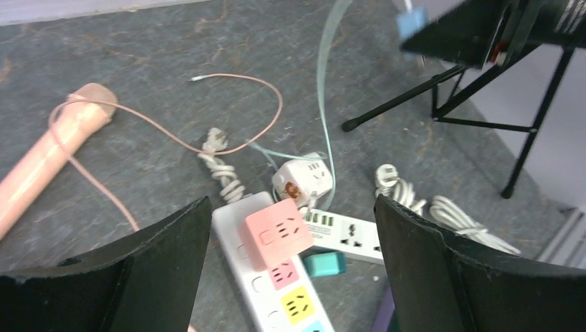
Query: With the camera looking straight north, which compass direction, east or west, leads from the pink cube near <273, 231> toward the pink microphone?
[A] east
[B] west
Result: [B]
Query: Suppose the camera were aimed squarely at the pink microphone. Which way, right or left, should it pan to center the teal plug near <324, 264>?
[A] left
[B] right
Result: [B]
